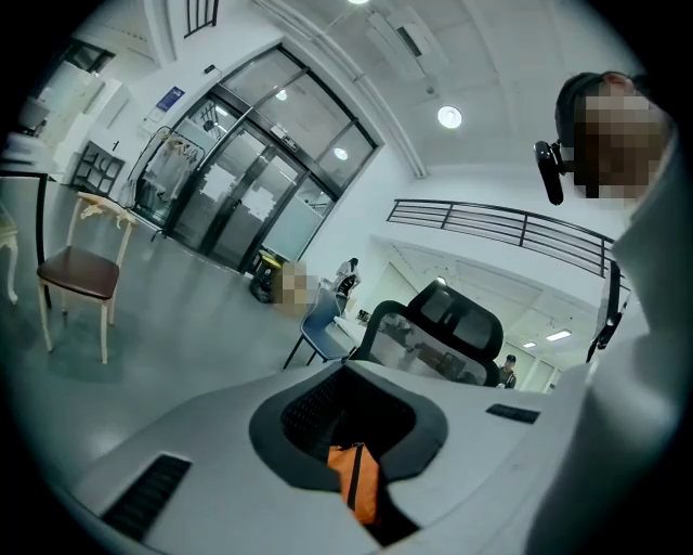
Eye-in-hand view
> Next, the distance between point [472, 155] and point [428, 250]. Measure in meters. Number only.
2.87
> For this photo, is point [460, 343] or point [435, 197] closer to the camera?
point [460, 343]
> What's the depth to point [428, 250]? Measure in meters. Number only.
2.94
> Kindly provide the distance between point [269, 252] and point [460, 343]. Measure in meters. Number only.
3.46
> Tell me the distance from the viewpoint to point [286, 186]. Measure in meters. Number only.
2.87
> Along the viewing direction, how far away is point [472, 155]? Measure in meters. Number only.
2.83
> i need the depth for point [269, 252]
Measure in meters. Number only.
3.20
